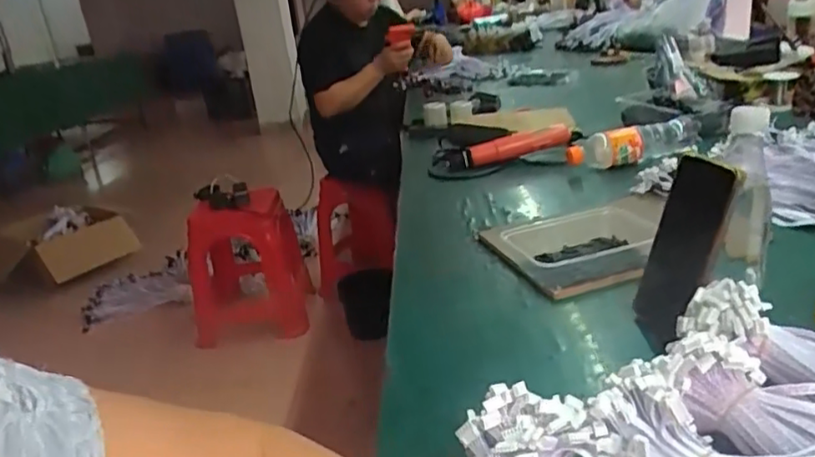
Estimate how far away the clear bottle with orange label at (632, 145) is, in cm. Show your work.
Edge pixels: (566, 157), (698, 131)
True span ~ 23.7 cm
Apparent span = sqrt((698 - 566)**2 + (157 - 131)**2) = 135 px
Focal length ~ 620 px
Depth = focal length * true span / apparent span = 620 * 23.7 / 135 = 108.8 cm
